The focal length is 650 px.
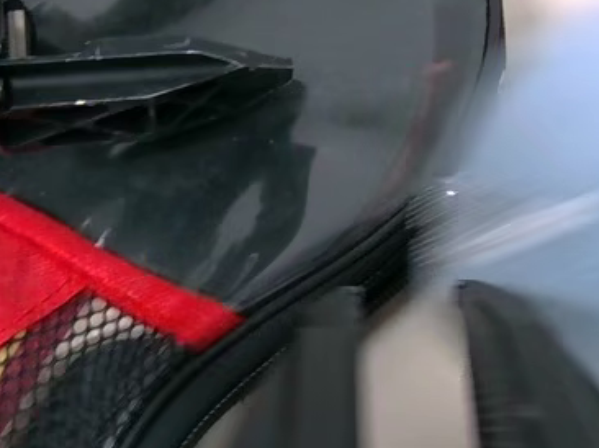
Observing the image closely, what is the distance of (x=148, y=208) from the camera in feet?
0.548

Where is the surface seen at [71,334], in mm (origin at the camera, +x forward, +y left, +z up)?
(167, 58, -29)

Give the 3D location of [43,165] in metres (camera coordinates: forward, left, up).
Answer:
(0.196, 0.075, 0.017)

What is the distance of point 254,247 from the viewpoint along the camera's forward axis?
0.155m

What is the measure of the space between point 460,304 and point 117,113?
0.123 meters

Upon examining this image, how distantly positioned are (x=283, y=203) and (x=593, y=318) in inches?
3.42

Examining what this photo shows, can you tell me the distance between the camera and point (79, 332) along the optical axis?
0.548 ft

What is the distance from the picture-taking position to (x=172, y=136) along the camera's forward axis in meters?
0.174

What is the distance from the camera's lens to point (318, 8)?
195mm

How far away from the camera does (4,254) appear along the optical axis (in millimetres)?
182

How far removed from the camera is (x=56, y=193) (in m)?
0.178

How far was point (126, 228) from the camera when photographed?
0.541 feet

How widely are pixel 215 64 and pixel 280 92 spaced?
0.064ft

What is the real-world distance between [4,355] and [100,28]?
0.103 metres

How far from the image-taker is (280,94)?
0.179 meters

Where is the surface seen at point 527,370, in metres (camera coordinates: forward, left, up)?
(0.073, -0.027, -0.017)

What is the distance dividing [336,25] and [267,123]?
4.1cm

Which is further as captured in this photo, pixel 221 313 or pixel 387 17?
pixel 387 17

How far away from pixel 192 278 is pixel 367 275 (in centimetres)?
4.2
